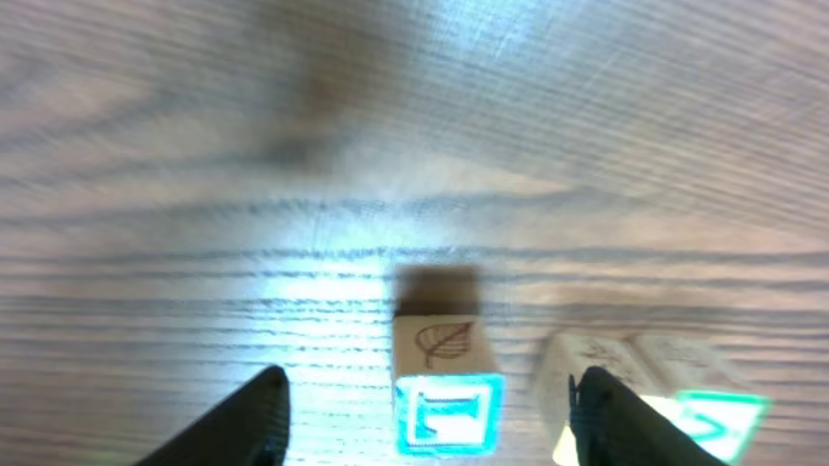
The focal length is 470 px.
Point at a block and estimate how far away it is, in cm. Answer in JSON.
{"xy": [448, 379], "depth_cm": 12.8}
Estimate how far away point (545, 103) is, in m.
0.132
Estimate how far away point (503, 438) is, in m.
0.178
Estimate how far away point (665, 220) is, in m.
0.150
